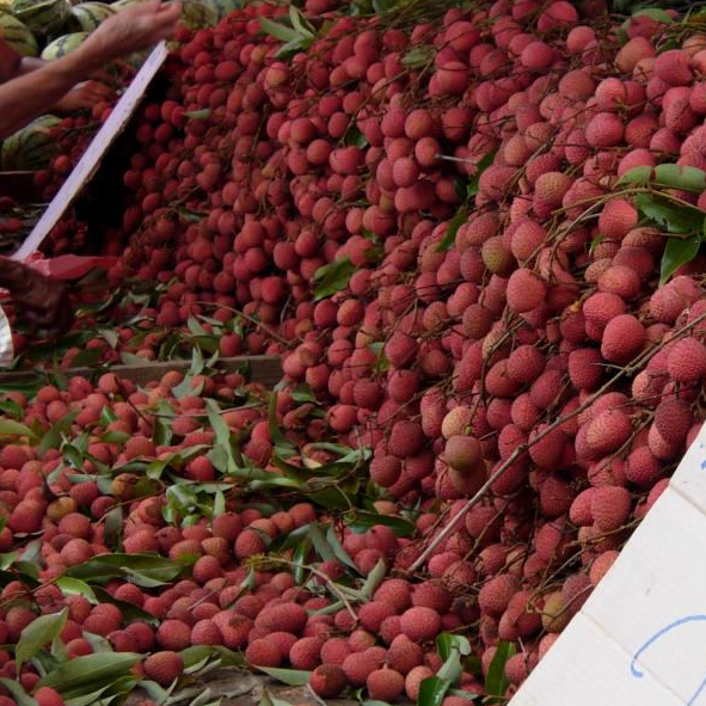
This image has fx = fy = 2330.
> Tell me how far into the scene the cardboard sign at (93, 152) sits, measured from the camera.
311.5 centimetres
